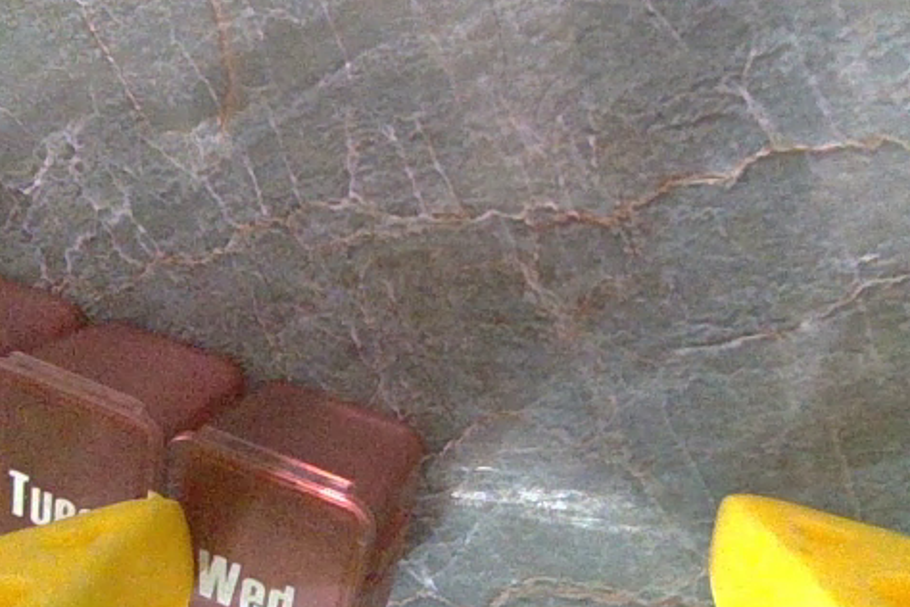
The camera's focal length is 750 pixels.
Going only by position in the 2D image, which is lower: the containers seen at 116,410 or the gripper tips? The gripper tips are lower in the 2D image.
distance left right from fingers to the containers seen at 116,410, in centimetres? 4.1 centimetres to the left to line up with the containers seen at 116,410.
